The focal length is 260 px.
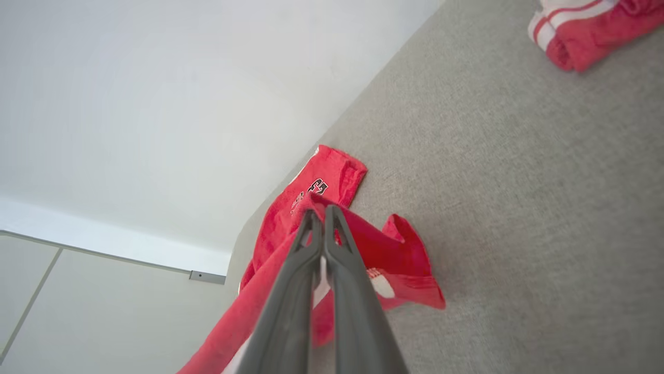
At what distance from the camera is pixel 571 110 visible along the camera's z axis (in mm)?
144

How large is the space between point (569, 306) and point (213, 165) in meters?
0.783

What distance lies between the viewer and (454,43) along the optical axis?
26.3cm

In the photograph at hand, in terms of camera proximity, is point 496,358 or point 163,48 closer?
point 496,358

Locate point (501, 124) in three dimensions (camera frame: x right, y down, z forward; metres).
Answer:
(0.123, -0.058, 0.178)

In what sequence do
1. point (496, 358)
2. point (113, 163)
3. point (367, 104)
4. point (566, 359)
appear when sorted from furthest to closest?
point (113, 163)
point (367, 104)
point (496, 358)
point (566, 359)

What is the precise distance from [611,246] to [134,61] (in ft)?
2.487

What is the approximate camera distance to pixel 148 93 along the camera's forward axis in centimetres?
58.4

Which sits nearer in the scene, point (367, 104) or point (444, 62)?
point (444, 62)

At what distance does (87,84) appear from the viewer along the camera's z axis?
56.0 cm

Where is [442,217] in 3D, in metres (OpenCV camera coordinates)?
(0.085, 0.009, 0.191)

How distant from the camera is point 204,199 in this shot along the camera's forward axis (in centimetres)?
82.4

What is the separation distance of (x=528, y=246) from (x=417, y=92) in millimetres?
207

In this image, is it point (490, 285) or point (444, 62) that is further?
point (444, 62)

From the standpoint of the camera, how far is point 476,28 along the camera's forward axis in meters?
0.243

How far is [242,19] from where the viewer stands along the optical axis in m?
0.461

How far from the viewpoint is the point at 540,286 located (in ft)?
0.423

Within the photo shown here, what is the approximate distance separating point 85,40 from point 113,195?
0.483m

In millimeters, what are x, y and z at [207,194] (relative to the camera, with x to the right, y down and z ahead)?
(-386, -38, 803)

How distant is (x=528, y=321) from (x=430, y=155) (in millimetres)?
143

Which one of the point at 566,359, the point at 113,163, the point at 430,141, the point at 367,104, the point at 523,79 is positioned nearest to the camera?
the point at 566,359

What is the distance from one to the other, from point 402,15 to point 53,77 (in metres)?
0.724

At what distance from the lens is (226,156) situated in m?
0.713
